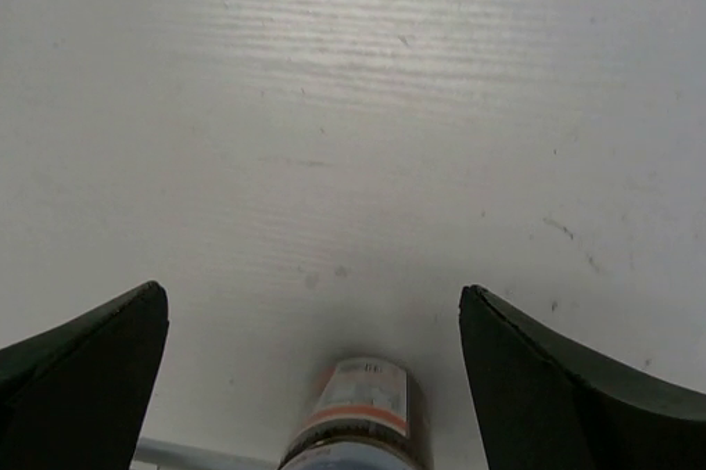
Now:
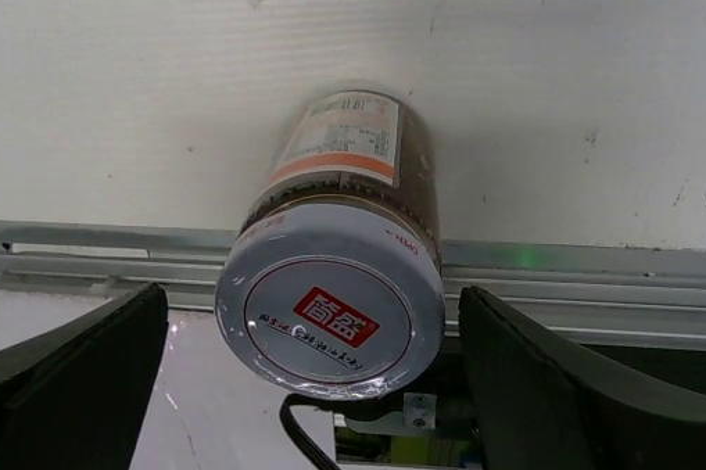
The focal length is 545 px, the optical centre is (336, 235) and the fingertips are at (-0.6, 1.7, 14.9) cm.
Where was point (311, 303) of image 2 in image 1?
out of view
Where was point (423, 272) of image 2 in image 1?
out of view
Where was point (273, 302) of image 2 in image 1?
out of view
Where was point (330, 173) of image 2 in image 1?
[361, 420]
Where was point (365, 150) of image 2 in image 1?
[385, 406]
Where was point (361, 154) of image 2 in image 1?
[382, 409]
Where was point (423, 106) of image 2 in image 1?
[423, 376]
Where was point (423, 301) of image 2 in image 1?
out of view
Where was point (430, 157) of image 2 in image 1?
[428, 419]
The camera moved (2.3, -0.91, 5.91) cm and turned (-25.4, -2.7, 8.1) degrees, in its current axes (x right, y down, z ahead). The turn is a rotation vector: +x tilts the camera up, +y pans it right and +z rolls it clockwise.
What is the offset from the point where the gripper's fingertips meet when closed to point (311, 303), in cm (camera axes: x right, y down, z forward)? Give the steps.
Match in image 1: out of view, so can't triangulate
Depth ~ 13.7 cm
Right of the camera = (x - centre x) * depth / focal length = (311 - 336) * 13.7 / 545 = -0.6 cm
Down from the camera = (y - centre y) * depth / focal length = (303 - 235) * 13.7 / 545 = 1.7 cm
From the fingertips = (right, down, depth) - fingertips = (-0.6, 1.7, 13.7) - (-0.6, 1.7, 14.9) = (0.0, 0.0, -1.2) cm
Is that point where the fingertips would close? yes
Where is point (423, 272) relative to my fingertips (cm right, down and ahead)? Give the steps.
Match in image 1: out of view, so can't triangulate
Depth ~ 13.1 cm
Right of the camera = (x - centre x) * depth / focal length = (423 - 336) * 13.1 / 545 = 2.1 cm
Down from the camera = (y - centre y) * depth / focal length = (272 - 235) * 13.1 / 545 = 0.9 cm
From the fingertips = (right, down, depth) - fingertips = (2.1, 0.9, 13.1) - (-0.6, 1.7, 14.9) = (2.7, -0.8, -1.8) cm
Is that point where the fingertips would close? no
